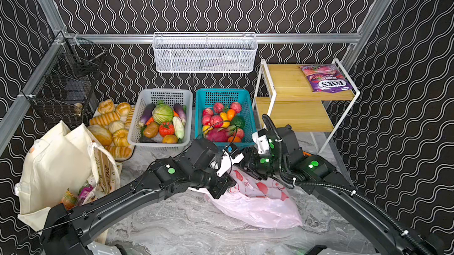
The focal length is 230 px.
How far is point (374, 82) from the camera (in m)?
0.893
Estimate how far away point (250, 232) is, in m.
0.850
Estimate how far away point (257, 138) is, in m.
0.714
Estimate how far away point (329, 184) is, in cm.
49.8
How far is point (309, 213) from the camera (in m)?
0.893
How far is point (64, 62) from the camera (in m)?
0.990
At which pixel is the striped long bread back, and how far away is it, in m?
(103, 120), 1.131 m
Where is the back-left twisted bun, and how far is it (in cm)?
(105, 106), 118.5 cm
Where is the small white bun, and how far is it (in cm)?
(114, 126), 109.7 cm
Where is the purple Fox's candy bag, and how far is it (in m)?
(324, 78), 0.820 m
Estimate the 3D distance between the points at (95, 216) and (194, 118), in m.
0.677
